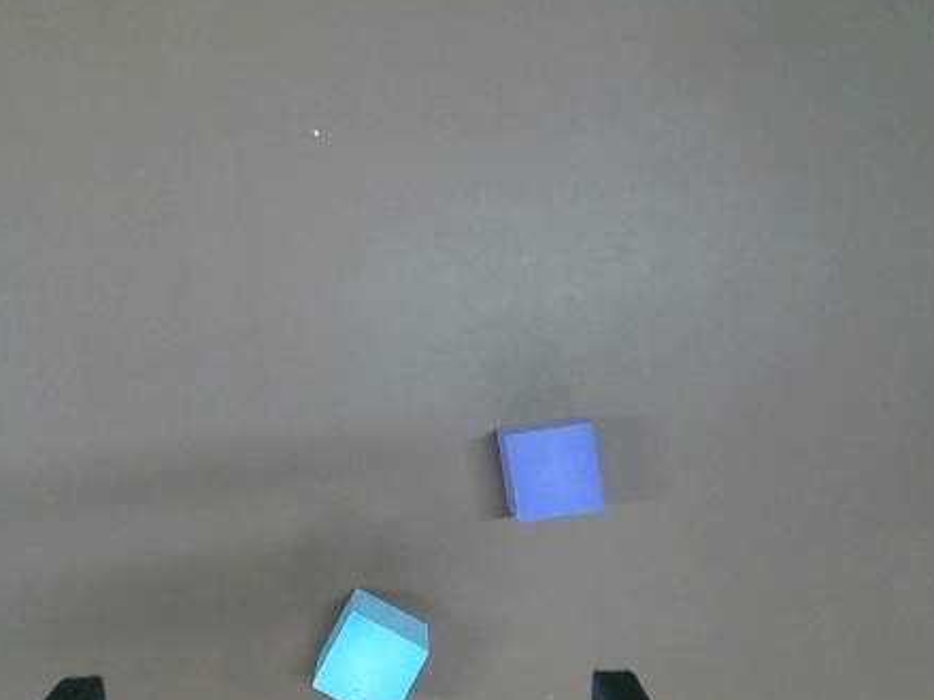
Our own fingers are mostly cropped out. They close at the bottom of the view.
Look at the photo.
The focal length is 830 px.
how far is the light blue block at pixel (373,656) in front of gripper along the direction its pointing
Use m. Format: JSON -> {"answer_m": 0.377}
